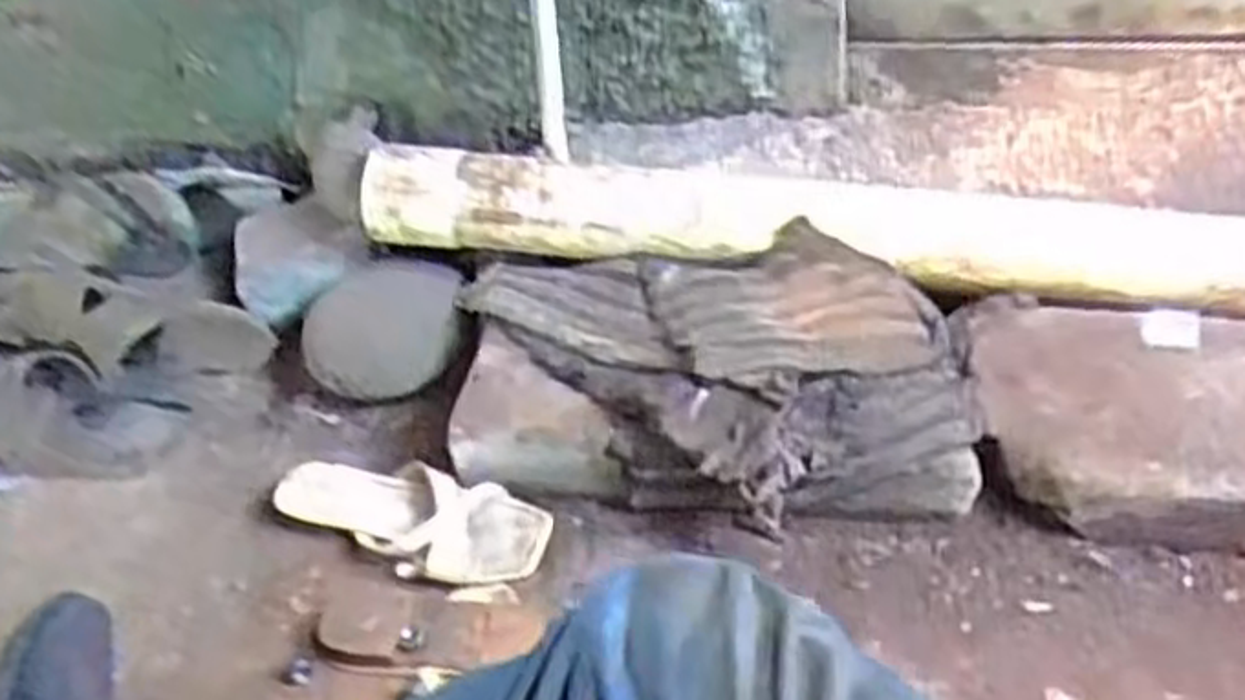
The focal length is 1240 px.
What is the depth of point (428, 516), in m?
0.994
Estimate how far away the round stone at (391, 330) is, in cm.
118.9
